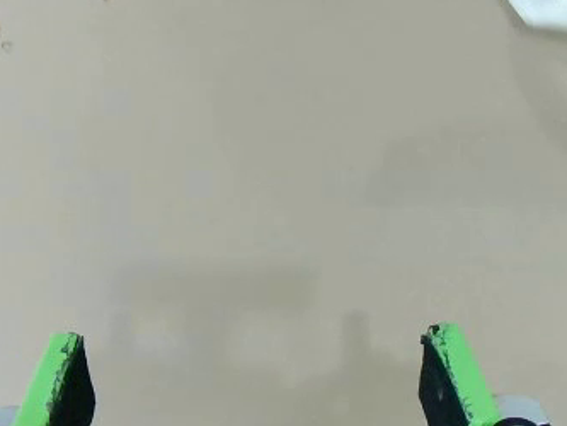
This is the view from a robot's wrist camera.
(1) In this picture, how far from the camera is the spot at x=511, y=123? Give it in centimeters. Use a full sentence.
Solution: Looking through the camera, the spot at x=511, y=123 is about 24.8 centimeters away.
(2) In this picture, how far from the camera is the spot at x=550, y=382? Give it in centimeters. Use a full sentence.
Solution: Looking through the camera, the spot at x=550, y=382 is about 24.1 centimeters away.
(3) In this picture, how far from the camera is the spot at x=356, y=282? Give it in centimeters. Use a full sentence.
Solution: Looking through the camera, the spot at x=356, y=282 is about 24.5 centimeters away.
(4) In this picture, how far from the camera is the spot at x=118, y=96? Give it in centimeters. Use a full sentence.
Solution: Looking through the camera, the spot at x=118, y=96 is about 25.2 centimeters away.
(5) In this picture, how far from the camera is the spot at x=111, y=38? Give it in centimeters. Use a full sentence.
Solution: Looking through the camera, the spot at x=111, y=38 is about 25.3 centimeters away.
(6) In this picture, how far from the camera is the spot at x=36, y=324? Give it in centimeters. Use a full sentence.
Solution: Looking through the camera, the spot at x=36, y=324 is about 24.7 centimeters away.
